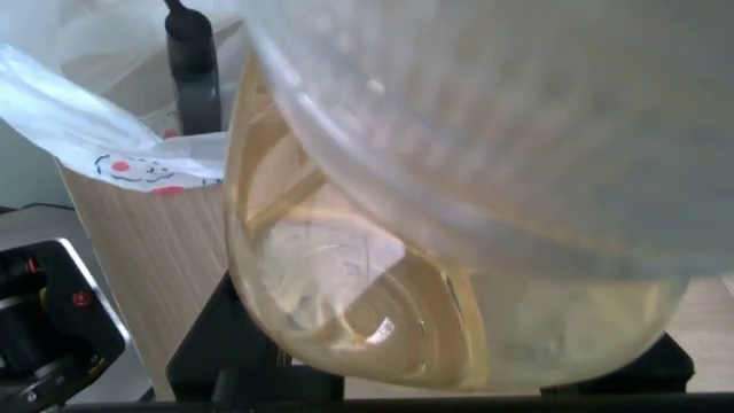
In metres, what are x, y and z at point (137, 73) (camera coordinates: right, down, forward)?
(-0.221, -0.126, 0.360)

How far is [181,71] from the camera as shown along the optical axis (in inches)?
11.22

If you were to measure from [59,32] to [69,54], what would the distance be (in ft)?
0.056

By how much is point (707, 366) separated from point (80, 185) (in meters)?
0.620

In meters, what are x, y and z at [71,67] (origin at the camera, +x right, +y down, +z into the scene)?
(-0.247, -0.115, 0.312)

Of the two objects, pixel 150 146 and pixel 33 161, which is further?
pixel 33 161

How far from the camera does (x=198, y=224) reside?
13.68 inches

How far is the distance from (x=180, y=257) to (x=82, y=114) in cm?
13.8

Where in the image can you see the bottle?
(460, 172)

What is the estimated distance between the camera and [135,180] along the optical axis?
1.009ft

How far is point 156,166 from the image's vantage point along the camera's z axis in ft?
0.959

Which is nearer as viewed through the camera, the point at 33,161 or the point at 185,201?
the point at 185,201

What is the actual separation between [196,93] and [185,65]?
0.85 inches

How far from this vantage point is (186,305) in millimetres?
324

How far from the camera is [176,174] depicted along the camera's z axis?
0.308 m

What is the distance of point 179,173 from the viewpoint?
0.308m

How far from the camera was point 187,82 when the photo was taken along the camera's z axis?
286 millimetres

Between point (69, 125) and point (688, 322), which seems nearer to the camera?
point (69, 125)
